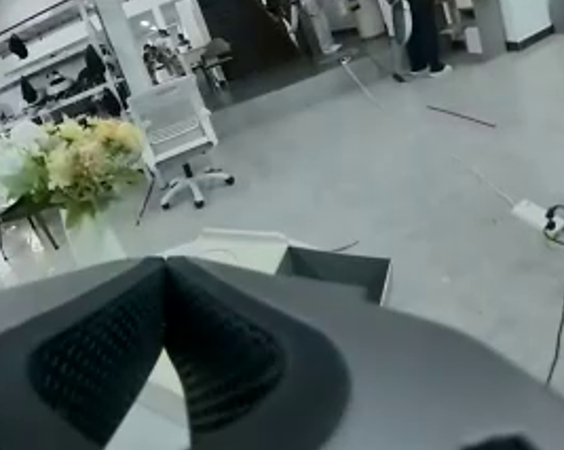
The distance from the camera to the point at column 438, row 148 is 1.97 m.
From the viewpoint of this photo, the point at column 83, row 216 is 0.38 m away.
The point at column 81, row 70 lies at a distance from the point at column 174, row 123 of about 1.39 m.
